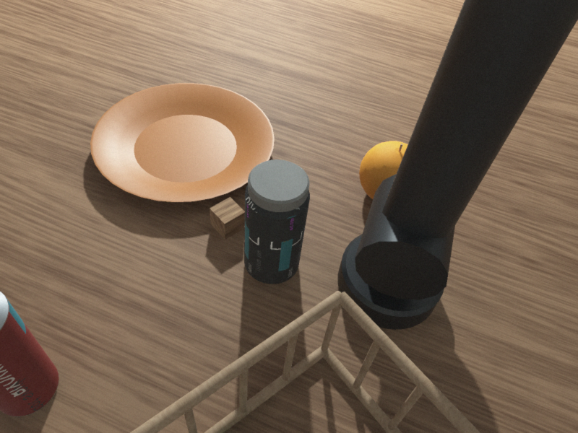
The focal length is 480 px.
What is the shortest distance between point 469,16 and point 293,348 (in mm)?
272

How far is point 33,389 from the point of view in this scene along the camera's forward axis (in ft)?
1.297

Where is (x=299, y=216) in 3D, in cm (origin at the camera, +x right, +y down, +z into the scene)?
(1.0, 0.0, 44.4)

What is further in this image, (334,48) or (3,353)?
(334,48)

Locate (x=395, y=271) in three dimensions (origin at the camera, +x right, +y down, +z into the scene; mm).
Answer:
(97, 50, 438)

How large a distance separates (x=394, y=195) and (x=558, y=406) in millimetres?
266

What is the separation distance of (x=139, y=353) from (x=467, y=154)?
0.344 m

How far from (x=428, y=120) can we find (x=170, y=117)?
1.441ft

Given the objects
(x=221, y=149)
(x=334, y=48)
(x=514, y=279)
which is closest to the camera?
(x=514, y=279)

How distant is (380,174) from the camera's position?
0.565 meters

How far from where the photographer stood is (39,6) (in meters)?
0.862

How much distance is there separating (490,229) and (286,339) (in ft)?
1.165

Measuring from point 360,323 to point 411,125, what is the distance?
43.1 centimetres

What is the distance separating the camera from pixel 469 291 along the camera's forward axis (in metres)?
0.538

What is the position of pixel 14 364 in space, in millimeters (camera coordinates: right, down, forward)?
(-205, 110, 360)

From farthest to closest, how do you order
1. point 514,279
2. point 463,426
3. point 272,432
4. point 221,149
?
point 221,149 > point 514,279 > point 272,432 > point 463,426

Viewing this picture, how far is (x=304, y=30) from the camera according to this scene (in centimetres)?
87.9

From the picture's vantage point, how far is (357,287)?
0.489m

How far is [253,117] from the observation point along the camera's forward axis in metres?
0.678

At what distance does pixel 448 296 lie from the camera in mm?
532

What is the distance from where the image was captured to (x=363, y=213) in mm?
601

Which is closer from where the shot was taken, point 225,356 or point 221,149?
point 225,356
